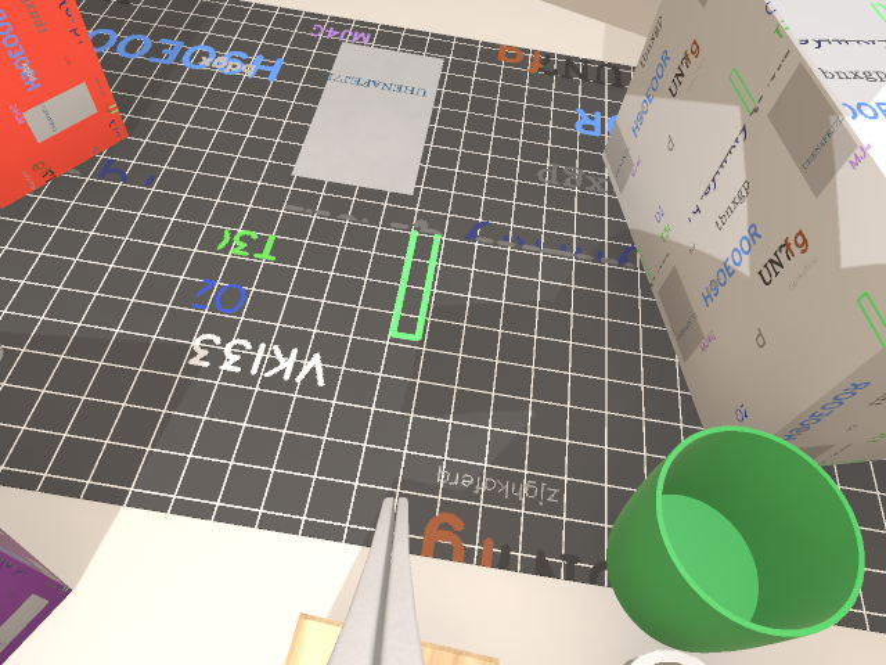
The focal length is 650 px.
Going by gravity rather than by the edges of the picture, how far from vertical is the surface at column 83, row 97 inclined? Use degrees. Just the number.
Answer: 0
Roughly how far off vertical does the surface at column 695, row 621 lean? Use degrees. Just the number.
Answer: 1
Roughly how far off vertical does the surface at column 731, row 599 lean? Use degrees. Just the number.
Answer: 90
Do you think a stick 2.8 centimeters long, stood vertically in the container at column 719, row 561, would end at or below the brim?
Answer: yep
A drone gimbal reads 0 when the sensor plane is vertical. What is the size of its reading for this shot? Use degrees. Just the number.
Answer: 57
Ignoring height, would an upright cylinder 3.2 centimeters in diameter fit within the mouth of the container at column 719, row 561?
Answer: yep
